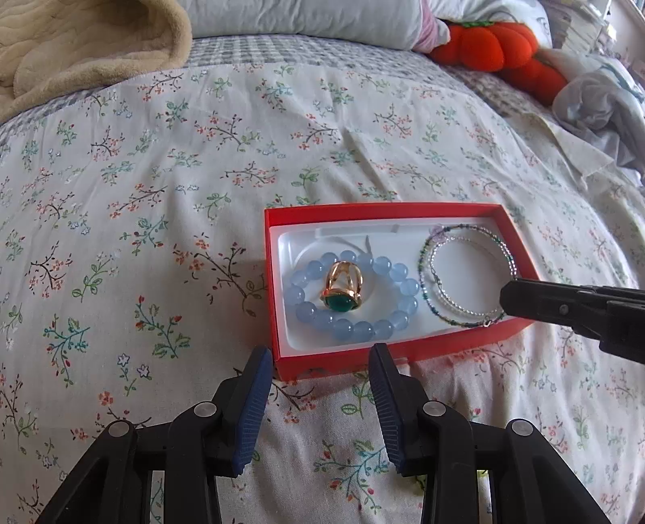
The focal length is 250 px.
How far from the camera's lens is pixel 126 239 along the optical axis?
205 millimetres

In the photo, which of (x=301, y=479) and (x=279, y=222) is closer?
(x=301, y=479)

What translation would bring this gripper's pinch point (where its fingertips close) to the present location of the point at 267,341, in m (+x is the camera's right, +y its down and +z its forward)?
(-0.036, 0.010, 0.055)

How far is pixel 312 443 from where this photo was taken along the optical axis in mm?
157

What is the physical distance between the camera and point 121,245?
20.1cm

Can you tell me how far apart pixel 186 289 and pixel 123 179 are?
6.70 inches

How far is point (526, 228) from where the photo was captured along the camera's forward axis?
277 millimetres

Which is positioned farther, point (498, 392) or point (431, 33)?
point (431, 33)

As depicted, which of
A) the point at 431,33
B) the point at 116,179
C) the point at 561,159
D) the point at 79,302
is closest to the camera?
the point at 79,302

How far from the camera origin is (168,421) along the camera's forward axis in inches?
5.66

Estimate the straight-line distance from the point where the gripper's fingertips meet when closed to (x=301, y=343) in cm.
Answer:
2.4

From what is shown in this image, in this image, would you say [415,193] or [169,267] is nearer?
[169,267]

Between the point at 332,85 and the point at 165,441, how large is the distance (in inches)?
16.11

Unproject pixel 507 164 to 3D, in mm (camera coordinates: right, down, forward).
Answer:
(282, -164, 370)

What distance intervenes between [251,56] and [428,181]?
32.6 cm

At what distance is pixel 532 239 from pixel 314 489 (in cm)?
31.8

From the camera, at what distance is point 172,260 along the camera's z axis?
0.201 m

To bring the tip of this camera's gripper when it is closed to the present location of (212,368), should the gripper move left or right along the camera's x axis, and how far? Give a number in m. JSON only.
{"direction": "left", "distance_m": 0.068}

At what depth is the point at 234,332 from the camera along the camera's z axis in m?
0.183

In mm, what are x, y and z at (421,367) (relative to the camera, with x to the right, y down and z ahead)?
(66, 65, 187)

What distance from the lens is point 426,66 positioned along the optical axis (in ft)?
1.652

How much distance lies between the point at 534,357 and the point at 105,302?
34.0 cm

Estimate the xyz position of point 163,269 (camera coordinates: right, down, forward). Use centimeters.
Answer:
(-11.8, -0.2, 19.7)

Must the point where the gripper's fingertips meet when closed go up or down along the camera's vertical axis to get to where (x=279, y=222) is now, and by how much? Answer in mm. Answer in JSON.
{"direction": "up", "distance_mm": 65}

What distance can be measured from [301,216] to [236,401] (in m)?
0.126

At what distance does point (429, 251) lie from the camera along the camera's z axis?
0.194 meters

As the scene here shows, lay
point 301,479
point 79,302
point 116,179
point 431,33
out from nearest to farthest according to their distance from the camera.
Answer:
point 301,479 < point 79,302 < point 116,179 < point 431,33
